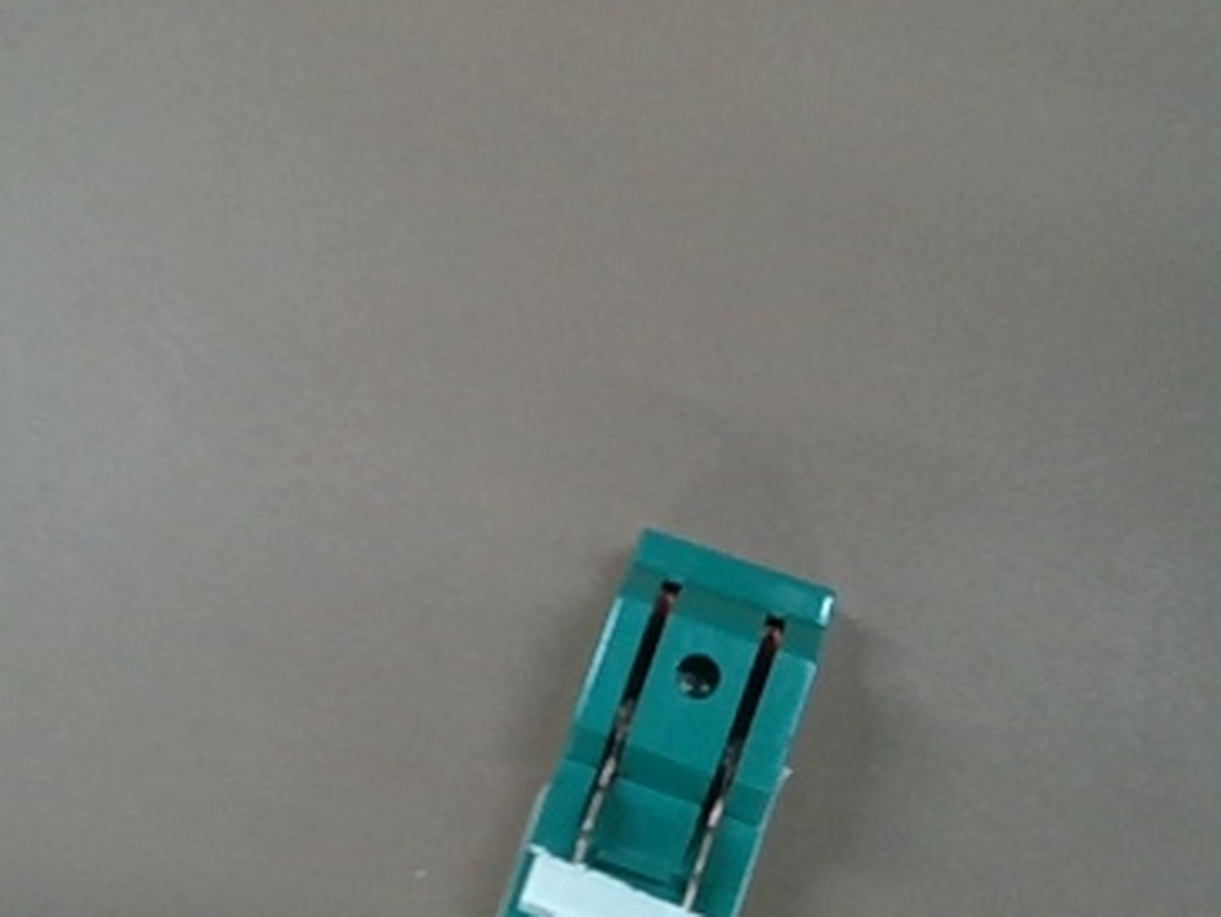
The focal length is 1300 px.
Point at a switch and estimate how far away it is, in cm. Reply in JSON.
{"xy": [660, 851], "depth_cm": 25.2}
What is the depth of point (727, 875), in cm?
25.1
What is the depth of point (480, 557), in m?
0.307
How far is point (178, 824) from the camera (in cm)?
30.3
